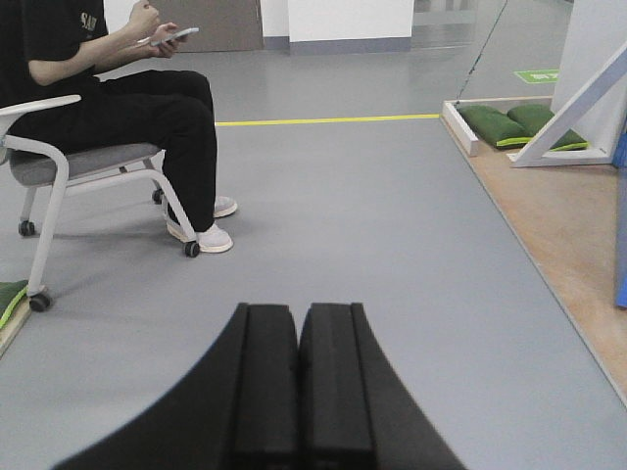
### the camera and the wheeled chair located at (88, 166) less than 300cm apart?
Yes.

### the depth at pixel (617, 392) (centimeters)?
Around 111.0cm.

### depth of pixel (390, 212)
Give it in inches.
Around 72.8in.

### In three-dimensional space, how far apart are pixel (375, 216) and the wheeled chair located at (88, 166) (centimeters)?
Around 100.2cm.

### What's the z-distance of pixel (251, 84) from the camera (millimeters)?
Around 3365mm.

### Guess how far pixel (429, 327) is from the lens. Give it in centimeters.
Around 132.7cm.

